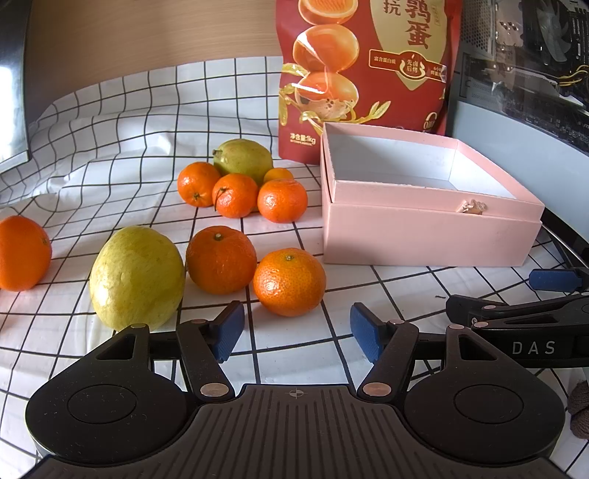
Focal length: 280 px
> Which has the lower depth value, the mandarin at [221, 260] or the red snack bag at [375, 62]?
The mandarin, by the look of it.
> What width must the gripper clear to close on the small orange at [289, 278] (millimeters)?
Best guess: 42 millimeters.
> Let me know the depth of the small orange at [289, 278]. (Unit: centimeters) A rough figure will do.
It's about 15 centimeters away.
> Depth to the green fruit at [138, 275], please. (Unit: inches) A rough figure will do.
Around 5 inches.
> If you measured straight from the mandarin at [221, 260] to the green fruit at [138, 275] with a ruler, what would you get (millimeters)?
~53 millimeters
